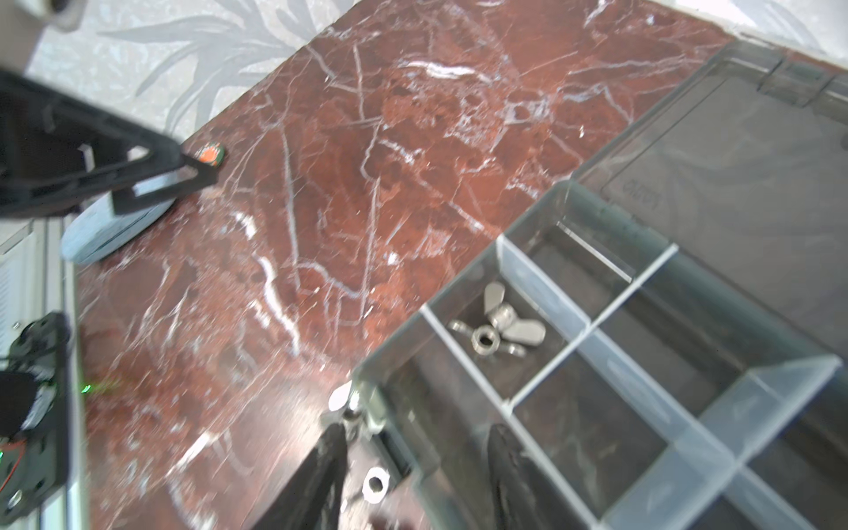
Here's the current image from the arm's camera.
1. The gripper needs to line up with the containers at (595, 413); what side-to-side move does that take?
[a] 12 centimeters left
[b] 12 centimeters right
b
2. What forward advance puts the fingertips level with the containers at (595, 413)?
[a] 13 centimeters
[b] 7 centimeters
b
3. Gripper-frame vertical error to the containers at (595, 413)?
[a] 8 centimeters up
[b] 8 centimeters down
b
